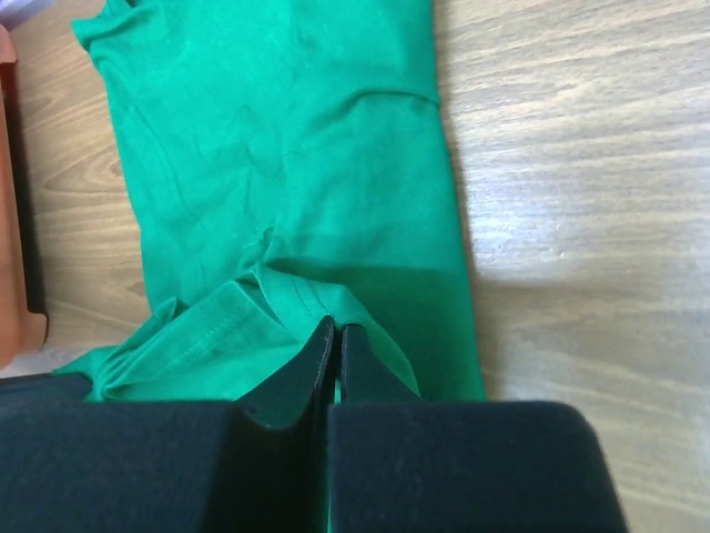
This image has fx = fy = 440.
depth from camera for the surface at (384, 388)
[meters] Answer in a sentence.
It's roughly 0.086 metres from the lens.

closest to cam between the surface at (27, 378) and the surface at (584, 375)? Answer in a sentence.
The surface at (584, 375) sits closer.

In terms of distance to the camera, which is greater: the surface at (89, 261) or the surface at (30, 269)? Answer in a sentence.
The farther one is the surface at (30, 269).

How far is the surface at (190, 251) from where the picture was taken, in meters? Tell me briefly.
Depth: 0.281 metres.

